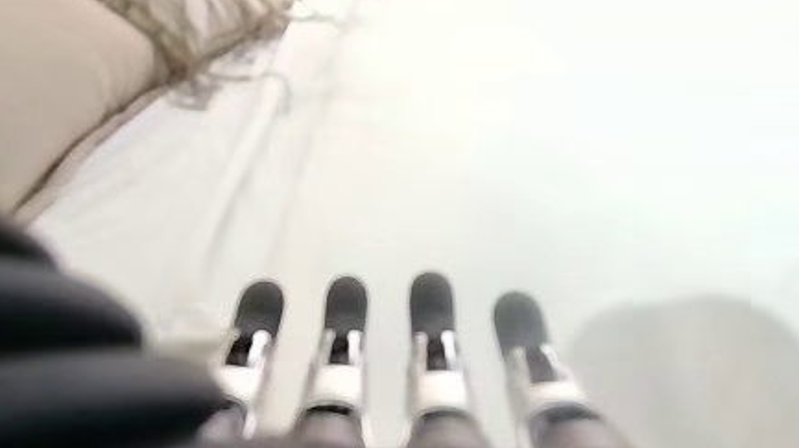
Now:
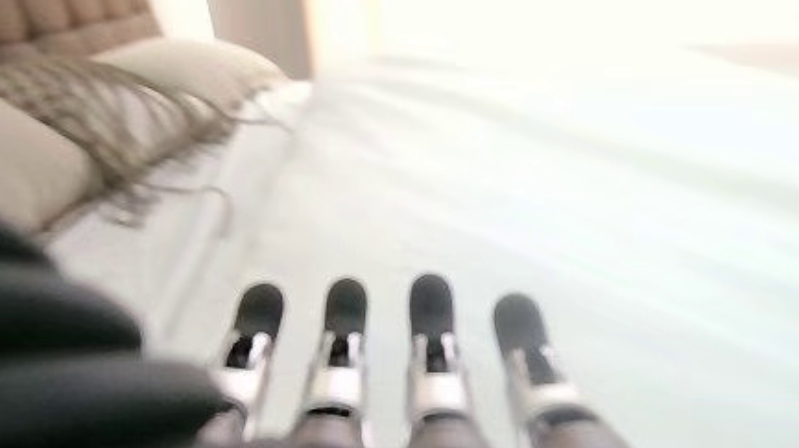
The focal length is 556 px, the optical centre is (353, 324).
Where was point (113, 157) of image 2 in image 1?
[176, 46]
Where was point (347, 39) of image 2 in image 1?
out of view
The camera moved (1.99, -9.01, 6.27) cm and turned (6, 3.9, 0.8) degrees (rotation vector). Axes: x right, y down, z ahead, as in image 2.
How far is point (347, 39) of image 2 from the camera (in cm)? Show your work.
In image 1: out of view, so can't triangulate
Depth by eye ~ 283.8 cm
